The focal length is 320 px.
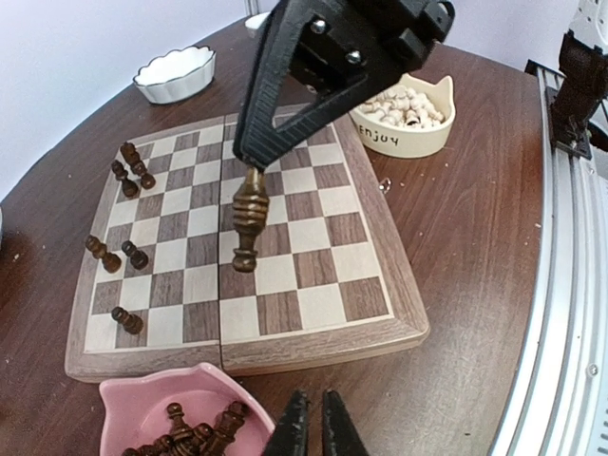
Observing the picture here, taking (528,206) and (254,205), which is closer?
(254,205)

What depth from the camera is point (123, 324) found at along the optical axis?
196 millimetres

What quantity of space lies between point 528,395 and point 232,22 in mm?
927

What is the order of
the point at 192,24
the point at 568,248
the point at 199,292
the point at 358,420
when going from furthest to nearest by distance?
the point at 192,24
the point at 568,248
the point at 199,292
the point at 358,420

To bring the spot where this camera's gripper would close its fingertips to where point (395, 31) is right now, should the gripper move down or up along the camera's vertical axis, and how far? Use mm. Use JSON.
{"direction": "up", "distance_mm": 144}

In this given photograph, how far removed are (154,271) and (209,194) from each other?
8.7 cm

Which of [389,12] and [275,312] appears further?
[275,312]

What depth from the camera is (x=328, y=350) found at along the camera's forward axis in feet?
0.652

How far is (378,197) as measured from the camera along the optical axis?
0.892 ft

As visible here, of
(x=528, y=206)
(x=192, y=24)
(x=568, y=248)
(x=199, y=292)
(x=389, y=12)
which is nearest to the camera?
(x=389, y=12)

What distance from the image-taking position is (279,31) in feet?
0.366

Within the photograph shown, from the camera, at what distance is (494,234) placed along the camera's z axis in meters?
0.272

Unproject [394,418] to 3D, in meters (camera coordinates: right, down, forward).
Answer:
(0.056, 0.125, 0.191)

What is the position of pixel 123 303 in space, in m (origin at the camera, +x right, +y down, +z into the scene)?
(-0.152, 0.053, 0.223)

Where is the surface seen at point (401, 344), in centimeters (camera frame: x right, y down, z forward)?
(6.0, 7.3, 20.5)

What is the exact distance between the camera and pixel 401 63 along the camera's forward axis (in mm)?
130

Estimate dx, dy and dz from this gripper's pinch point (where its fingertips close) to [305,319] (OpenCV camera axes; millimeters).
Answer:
(-6, 3, 119)

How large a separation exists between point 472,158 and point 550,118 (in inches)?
7.99

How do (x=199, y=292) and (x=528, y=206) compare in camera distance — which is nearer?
(x=199, y=292)

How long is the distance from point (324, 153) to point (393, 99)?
0.133m

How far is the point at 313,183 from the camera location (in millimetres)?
283

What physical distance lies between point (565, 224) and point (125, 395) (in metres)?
0.424

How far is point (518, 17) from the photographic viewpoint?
446mm

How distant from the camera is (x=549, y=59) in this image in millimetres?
475

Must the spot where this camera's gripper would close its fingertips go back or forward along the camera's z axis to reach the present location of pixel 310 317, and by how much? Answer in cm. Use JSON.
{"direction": "forward", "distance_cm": 12.0}

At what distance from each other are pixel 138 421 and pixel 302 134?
21.7 centimetres

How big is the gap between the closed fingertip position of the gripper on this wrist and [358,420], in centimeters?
12.6
